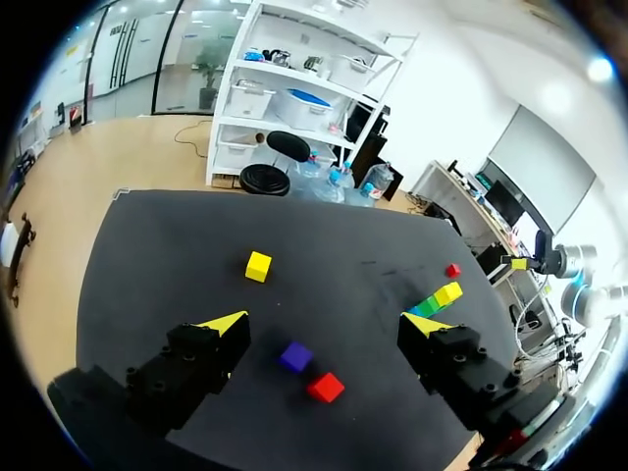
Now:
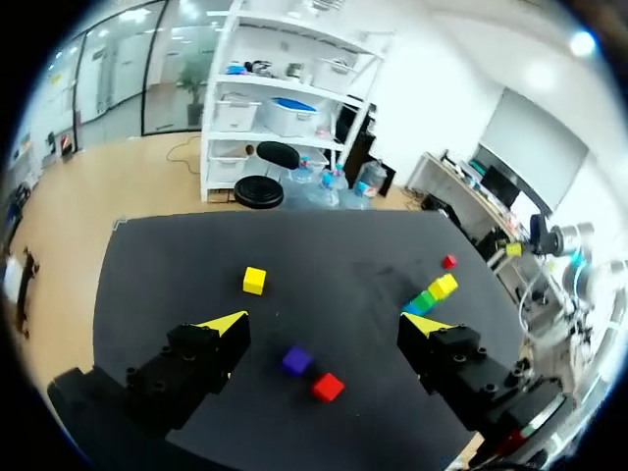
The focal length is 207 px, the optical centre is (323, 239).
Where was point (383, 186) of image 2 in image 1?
[388, 190]
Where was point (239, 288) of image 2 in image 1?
[242, 274]
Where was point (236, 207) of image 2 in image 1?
[242, 192]
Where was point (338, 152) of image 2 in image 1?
[347, 150]
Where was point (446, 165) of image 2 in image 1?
[453, 176]
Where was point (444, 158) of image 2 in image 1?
[452, 169]
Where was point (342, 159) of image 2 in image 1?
[351, 158]
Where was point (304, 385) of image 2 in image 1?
[303, 384]
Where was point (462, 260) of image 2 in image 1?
[465, 270]
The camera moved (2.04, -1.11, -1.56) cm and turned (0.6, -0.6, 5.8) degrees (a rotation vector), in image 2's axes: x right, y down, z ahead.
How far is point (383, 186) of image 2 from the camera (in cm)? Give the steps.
Match in image 1: (388, 190)
Lens distortion: small
Corrected for the turn = (388, 190) rotated by (-0.6, 0.6, -5.8) degrees = (385, 186)
Shift in x = 385 - 383 = 2 px, too small to triangulate
Depth: about 227.3 cm
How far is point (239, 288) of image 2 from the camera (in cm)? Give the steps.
Match in image 1: (242, 274)
Lens distortion: too large to triangulate
Depth: about 30.9 cm
